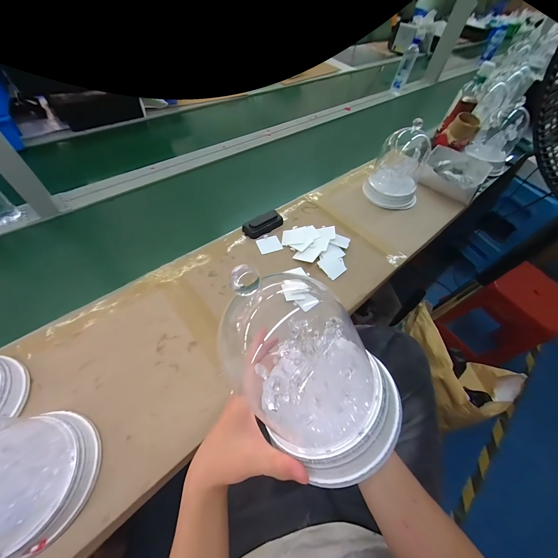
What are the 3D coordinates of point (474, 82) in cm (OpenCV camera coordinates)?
(74.7, -75.1, 92.2)

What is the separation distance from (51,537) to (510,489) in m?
1.513

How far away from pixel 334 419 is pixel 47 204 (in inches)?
30.40

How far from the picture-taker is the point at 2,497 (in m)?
0.278

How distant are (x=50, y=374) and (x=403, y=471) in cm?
54.7

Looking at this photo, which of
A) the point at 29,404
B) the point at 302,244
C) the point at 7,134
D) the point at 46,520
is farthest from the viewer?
the point at 7,134

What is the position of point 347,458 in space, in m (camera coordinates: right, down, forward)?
(0.059, 0.155, 0.208)

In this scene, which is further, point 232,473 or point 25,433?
point 25,433

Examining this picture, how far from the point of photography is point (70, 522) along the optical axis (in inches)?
11.73

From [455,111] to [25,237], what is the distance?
151.6 centimetres

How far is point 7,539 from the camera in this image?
0.264 m

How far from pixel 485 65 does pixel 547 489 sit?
1657 mm

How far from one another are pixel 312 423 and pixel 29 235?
2.771ft

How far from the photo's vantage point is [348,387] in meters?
0.248

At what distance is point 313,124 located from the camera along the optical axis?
108.7 centimetres

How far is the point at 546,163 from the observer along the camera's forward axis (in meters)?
0.376

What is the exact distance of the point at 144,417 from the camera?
0.377 metres

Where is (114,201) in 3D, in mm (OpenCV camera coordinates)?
(-529, -249, 777)

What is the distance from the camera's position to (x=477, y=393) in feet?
1.985

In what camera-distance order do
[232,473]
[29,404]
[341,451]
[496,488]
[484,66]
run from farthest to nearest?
[496,488] > [484,66] > [29,404] > [232,473] > [341,451]

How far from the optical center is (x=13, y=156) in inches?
20.36

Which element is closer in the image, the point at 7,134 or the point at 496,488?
the point at 7,134

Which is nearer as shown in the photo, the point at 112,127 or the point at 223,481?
the point at 223,481
